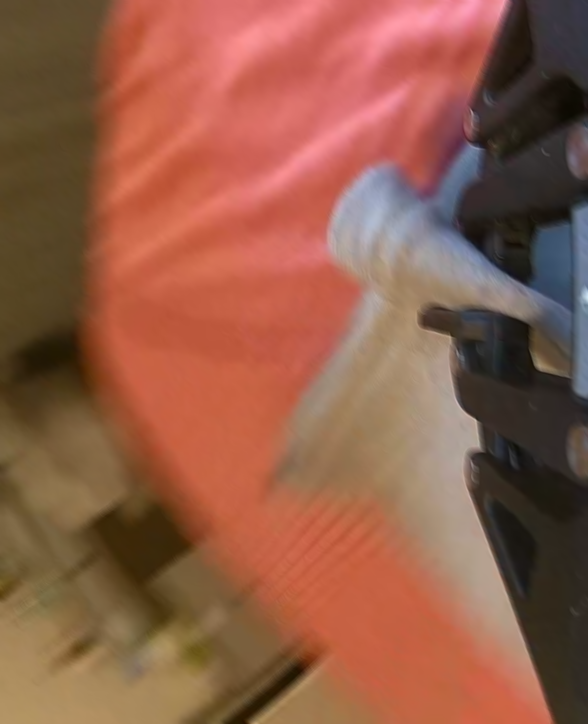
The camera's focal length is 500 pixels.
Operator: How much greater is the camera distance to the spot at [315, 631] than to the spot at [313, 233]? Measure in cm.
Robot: 23.5
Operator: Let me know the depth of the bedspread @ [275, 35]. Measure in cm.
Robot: 20.8
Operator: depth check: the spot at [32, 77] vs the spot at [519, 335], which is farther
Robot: spot at [32, 77]
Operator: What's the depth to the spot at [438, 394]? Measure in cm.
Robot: 20.2
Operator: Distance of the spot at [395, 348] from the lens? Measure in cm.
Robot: 20.6
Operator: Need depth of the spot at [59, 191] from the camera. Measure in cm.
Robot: 110.8
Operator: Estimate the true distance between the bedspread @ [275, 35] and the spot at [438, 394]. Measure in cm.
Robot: 18.3
